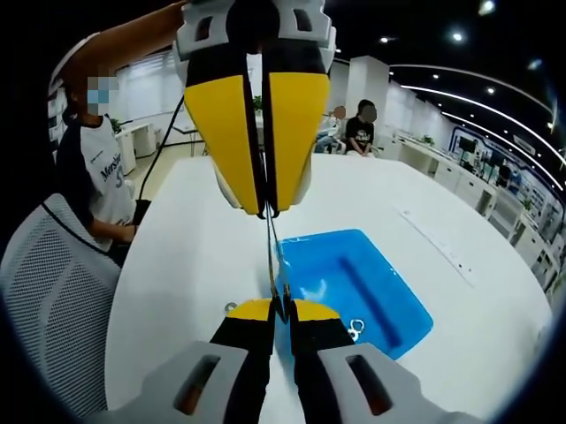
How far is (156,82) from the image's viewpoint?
2601mm

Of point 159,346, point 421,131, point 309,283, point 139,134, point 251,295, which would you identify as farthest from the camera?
point 421,131

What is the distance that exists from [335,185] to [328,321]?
0.455 m

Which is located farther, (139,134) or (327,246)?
(139,134)

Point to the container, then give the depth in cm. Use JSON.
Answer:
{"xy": [363, 275], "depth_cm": 22.5}

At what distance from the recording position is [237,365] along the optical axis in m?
0.046

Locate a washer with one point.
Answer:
[232, 307]

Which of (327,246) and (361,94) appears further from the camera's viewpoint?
(361,94)

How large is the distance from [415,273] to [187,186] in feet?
1.699

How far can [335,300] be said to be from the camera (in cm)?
20.3

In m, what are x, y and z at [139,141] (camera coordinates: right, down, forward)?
(-3.054, -1.557, 2.809)

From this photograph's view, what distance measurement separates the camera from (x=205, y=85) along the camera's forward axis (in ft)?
0.154

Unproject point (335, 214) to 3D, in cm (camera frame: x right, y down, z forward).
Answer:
(10.3, -0.4, 37.3)

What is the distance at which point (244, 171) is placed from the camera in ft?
0.178

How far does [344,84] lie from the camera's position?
11.872 ft

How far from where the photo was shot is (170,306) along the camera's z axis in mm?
169

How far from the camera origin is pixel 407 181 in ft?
2.091

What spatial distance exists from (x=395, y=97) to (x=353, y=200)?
5228 millimetres

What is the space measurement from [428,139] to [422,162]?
195.6 cm
